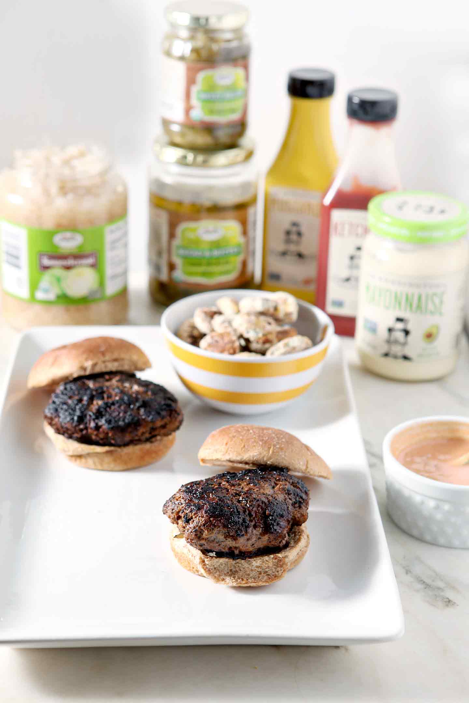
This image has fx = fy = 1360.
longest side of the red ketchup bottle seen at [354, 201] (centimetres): 19.5
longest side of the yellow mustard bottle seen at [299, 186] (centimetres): 18.2
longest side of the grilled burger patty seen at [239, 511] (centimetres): 8.2
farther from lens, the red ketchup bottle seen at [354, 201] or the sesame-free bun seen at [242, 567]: red ketchup bottle
